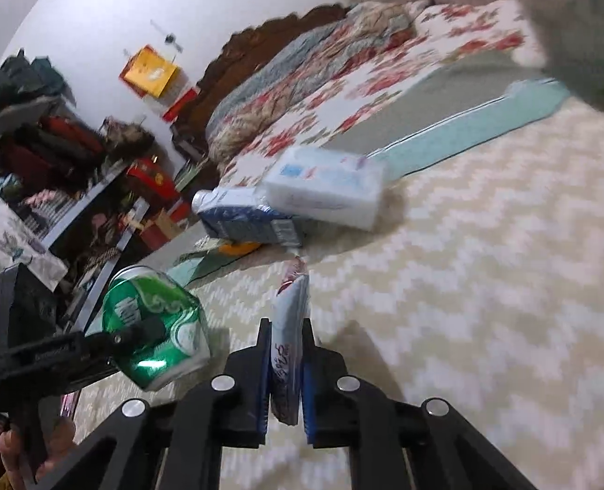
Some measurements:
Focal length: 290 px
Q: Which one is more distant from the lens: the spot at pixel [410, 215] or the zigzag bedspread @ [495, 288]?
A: spot at pixel [410, 215]
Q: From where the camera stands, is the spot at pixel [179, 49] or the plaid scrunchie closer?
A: not in this picture
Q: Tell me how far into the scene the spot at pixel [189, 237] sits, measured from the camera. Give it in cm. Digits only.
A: 56.5
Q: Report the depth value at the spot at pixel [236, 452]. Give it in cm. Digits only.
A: 14.8
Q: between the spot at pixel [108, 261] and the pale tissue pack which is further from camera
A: spot at pixel [108, 261]
